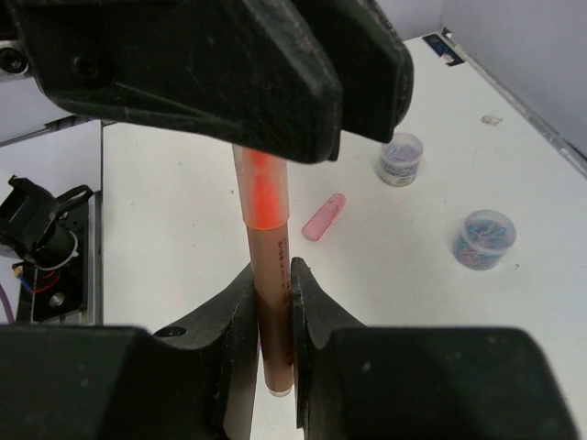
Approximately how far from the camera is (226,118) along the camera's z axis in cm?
7.3

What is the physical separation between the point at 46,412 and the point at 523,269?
0.520 meters

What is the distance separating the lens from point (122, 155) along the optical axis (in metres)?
0.638

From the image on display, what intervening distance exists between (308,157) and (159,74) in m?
0.045

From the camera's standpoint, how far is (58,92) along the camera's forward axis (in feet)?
0.296

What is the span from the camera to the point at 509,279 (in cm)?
44.2

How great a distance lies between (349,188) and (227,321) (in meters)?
0.479

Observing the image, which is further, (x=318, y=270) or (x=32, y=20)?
(x=318, y=270)

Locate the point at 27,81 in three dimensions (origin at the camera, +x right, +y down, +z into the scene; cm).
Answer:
(-46.9, -25.5, 62.7)

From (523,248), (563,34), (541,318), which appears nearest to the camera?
(541,318)

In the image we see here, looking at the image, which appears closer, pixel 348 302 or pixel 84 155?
pixel 348 302

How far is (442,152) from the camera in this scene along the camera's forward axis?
0.561 metres

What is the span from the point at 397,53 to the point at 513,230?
0.434 metres

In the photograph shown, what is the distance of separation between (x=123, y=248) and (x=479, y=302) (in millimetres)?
490

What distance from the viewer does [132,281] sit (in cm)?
49.8

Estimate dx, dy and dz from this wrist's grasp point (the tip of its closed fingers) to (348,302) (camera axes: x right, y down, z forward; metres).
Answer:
(0.074, 0.080, 0.299)

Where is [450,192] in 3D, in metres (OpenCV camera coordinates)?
(0.228, -0.049, 0.520)

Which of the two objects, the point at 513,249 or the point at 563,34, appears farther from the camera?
the point at 563,34

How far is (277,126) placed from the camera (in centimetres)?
6.5

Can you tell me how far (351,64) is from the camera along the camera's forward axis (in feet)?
0.221

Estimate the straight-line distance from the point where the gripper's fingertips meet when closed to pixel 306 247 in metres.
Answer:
0.349

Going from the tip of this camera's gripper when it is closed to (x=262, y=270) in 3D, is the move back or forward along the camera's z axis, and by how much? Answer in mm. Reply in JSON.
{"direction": "back", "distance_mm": 46}

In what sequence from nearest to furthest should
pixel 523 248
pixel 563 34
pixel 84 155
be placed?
1. pixel 523 248
2. pixel 563 34
3. pixel 84 155

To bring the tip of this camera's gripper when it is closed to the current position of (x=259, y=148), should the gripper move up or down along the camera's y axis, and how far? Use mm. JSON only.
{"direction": "up", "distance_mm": 32}

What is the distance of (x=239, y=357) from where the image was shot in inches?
3.05

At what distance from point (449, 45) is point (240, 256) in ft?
1.944

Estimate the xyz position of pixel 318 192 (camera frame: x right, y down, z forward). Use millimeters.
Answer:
(38, -51, 546)
